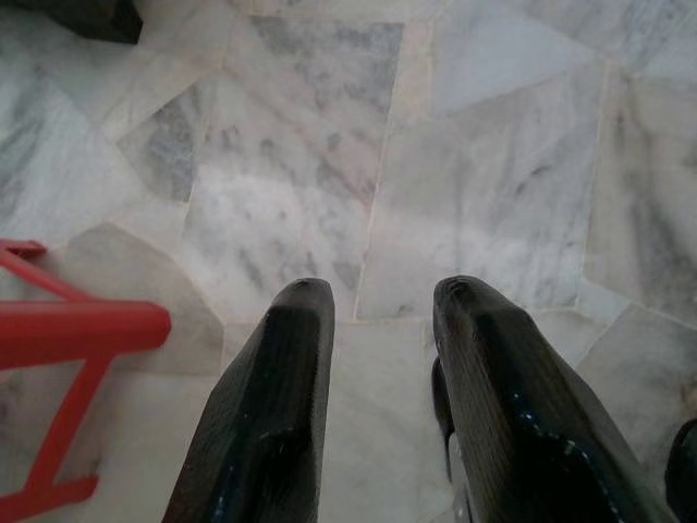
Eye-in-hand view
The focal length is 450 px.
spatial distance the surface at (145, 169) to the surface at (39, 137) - 255 mm.
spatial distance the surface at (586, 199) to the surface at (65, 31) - 1023 mm.
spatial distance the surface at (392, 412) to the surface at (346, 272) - 221 mm.
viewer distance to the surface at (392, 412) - 649 mm.
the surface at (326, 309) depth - 81 mm.
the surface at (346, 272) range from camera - 694 mm.
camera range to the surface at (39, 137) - 853 mm.
